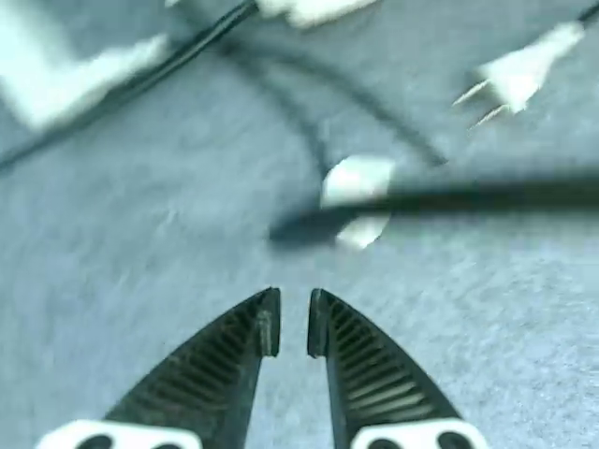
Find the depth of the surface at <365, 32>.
The surface at <365, 32> sits about 0.171 meters away.

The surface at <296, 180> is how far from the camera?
Approximately 0.192 meters.

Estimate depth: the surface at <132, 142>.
I'd say 0.187 meters.

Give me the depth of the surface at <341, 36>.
0.172 meters or so.

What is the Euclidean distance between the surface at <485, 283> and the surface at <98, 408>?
About 0.222 meters.

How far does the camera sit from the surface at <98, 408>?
Close to 0.240 meters.

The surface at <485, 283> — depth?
The camera is 0.209 meters from the surface at <485, 283>.

